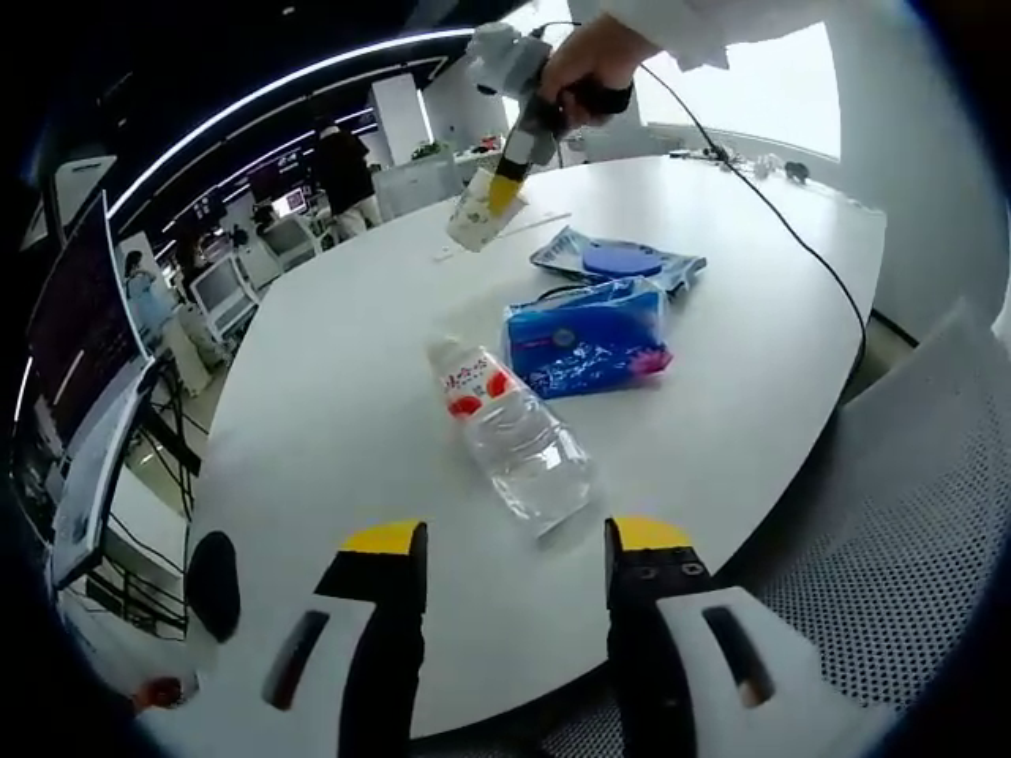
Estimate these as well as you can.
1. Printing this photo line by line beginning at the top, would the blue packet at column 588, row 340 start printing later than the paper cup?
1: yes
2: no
1
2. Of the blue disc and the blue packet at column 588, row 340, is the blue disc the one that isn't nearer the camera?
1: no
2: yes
2
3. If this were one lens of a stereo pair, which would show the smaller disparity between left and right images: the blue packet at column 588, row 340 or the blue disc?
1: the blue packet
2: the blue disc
2
